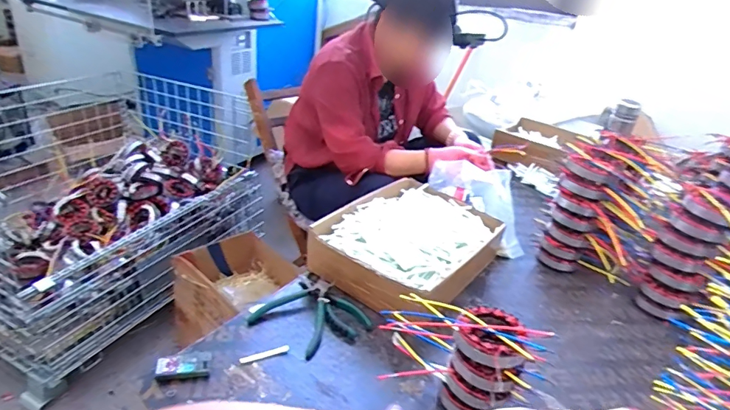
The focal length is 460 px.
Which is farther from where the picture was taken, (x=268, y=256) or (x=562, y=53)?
(x=562, y=53)

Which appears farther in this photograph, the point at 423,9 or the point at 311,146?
the point at 311,146

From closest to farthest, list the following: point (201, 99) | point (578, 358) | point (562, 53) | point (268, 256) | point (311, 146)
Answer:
point (578, 358) < point (311, 146) < point (268, 256) < point (201, 99) < point (562, 53)

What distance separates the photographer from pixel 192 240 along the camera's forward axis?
4.565 feet

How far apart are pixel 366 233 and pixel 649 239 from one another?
50.8 cm

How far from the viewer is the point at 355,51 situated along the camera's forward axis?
1.147 metres

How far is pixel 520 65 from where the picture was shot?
2.055 m

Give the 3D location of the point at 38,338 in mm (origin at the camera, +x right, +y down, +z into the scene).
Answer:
(-767, 313, 1081)

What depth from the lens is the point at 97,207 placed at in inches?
55.69

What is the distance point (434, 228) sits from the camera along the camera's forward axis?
0.845 m

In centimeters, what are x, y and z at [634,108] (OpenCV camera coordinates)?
(76.8, -27.6, 131.2)

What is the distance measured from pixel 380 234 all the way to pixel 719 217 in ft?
1.809

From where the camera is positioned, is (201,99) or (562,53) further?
(562,53)

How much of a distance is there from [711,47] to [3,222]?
2.578 m

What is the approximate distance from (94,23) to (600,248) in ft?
6.516

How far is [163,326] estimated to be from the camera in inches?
56.59

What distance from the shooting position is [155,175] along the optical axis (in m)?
1.472

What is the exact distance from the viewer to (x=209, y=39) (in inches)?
73.51

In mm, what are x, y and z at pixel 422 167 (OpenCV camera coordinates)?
(139, -90, 1115)

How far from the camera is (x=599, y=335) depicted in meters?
0.770

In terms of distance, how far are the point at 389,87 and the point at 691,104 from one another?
1369 mm

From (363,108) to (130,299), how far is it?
817 millimetres

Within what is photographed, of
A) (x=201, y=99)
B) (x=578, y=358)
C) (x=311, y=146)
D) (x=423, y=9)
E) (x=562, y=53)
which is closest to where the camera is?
(x=578, y=358)
